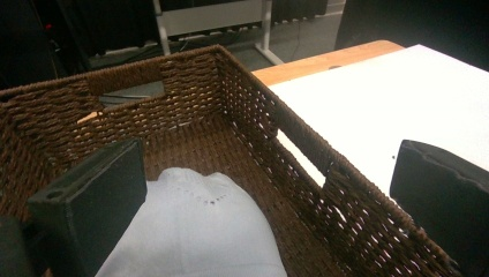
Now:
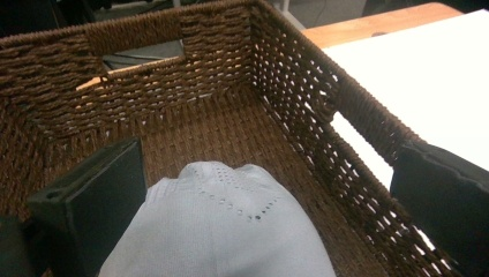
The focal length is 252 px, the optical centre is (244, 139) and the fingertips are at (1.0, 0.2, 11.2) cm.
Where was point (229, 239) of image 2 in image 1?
[189, 215]
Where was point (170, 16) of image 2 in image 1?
[151, 64]
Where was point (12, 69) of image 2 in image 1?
[29, 108]
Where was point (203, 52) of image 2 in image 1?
[180, 89]
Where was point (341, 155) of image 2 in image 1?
[285, 160]
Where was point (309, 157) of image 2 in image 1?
[269, 168]
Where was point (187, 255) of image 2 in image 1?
[158, 227]
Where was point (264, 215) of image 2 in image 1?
[218, 201]
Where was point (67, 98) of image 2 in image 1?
[69, 130]
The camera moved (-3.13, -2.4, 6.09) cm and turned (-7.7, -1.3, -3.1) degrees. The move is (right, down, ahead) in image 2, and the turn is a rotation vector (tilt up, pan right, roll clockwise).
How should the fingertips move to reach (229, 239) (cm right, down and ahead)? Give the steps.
In image 1: (189, 215)
Lens distortion: small
Corrected for the turn = (189, 215) rotated by (7.7, 1.3, 3.1) degrees = (194, 176)
Parallax in y = 176 - 239 = -63 px
Pixels from centre = 176 - 139 = 37 px
Depth = (focal length · move down - pixels from centre · move ahead) / parallax = (252 · (-2.4) - 37 · 6.09) / (-63) = (-604.8 - 225.33) / (-63) = -830.13 / (-63) = 13.2 cm
Right of the camera = (x - centre x) · depth / focal length = (229 - 244) · 13.2 / 252 = -0.8 cm
Down from the camera = (y - centre y) · depth / focal length = (239 - 139) · 13.2 / 252 = 5.2 cm
From the fingertips = (right, down, depth) - fingertips = (-0.8, 5.2, 13.2) - (1.0, 0.2, 11.2) = (-1.8, 5.0, 2.0) cm
Between the fingers? no
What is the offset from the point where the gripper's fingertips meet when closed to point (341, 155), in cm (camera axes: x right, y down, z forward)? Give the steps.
In image 1: (285, 160)
Lens distortion: small
Corrected for the turn = (285, 160) rotated by (7.7, 1.3, 3.1) degrees = (290, 128)
Parallax in x = 290 - 341 = -51 px
Pixels from centre = 290 - 244 = 46 px
Depth = (focal length · move right - pixels from centre · move ahead) / parallax = (252 · (-3.13) - 46 · 6.09) / (-51) = (-788.76 - 280.14) / (-51) = -1068.9 / (-51) = 21.0 cm
Right of the camera = (x - centre x) · depth / focal length = (341 - 244) · 21.0 / 252 = 8.1 cm
Down from the camera = (y - centre y) · depth / focal length = (155 - 139) · 21.0 / 252 = 1.3 cm
From the fingertips = (right, down, depth) - fingertips = (8.1, 1.3, 21.0) - (1.0, 0.2, 11.2) = (7.1, 1.1, 9.8) cm
Between the fingers? no
